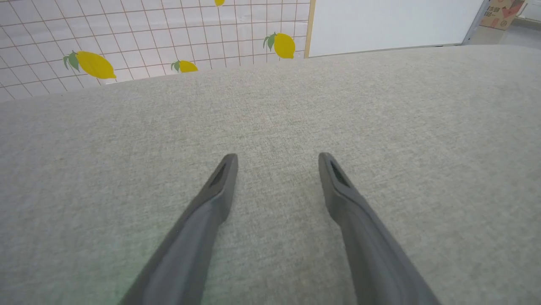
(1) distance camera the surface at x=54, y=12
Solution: Depth: 47.9 cm.
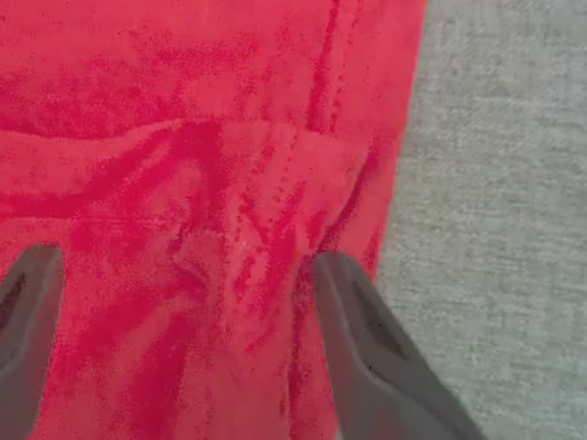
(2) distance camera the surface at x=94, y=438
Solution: Depth: 12.2 cm.
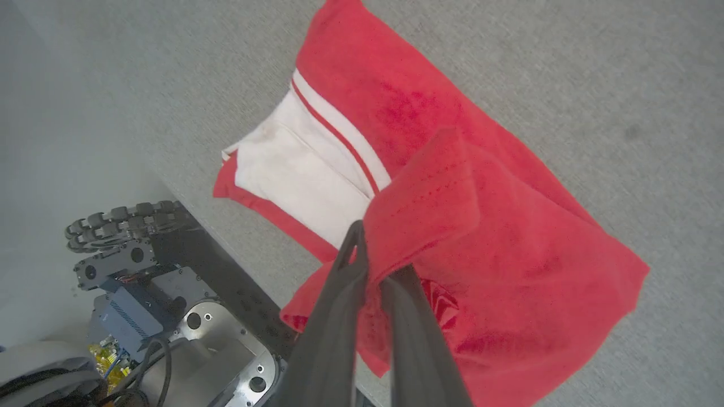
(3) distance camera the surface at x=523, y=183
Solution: Depth: 15.7 cm.
